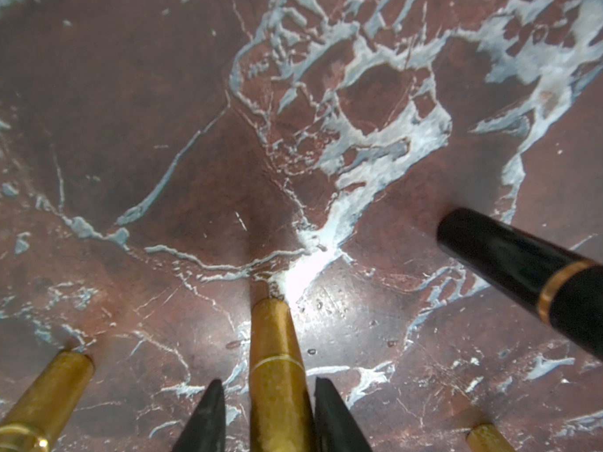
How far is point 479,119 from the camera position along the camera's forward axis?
12.1cm

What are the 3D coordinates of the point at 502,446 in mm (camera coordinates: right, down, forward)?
(101, 106, 164)

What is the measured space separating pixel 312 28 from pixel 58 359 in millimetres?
158

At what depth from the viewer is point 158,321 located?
0.122 meters

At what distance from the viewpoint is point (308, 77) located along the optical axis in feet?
0.343

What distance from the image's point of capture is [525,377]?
0.551 ft

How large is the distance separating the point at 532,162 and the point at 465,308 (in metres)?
0.065

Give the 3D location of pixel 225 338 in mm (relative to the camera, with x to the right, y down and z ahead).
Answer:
(-35, 47, 131)

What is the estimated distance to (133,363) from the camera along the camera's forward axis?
12.6 cm

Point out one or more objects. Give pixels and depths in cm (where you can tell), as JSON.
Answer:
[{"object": "gold band", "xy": [556, 288]}, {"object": "gold metallic lipstick tube", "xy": [278, 418], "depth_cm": 7.8}, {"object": "thin bright ring", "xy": [275, 358]}]

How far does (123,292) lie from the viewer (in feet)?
0.380

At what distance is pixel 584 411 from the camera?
0.184 m

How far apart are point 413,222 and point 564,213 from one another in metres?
0.067

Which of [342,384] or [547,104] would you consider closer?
[547,104]

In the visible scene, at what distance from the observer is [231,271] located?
0.121m

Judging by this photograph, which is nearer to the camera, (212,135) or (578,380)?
(212,135)

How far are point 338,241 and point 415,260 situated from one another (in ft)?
0.118

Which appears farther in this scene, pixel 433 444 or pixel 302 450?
pixel 433 444
